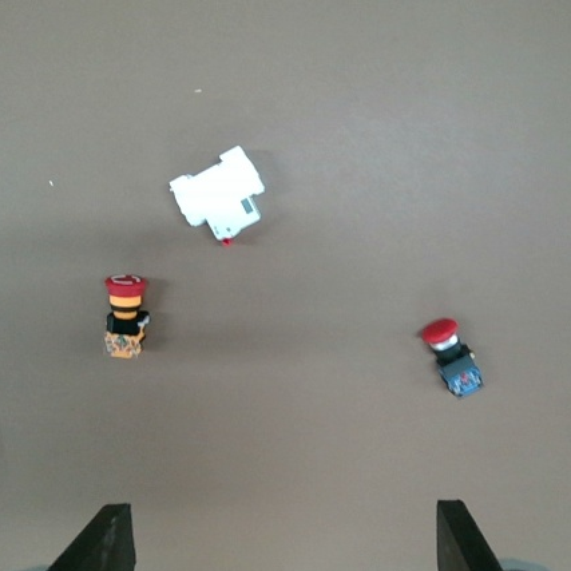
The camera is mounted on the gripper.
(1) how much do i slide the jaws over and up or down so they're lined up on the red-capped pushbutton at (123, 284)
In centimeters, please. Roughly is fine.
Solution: 17 cm left; 6 cm up
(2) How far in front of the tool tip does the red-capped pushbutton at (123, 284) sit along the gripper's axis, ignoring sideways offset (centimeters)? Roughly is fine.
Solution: about 34 cm
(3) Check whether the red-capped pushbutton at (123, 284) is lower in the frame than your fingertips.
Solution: no
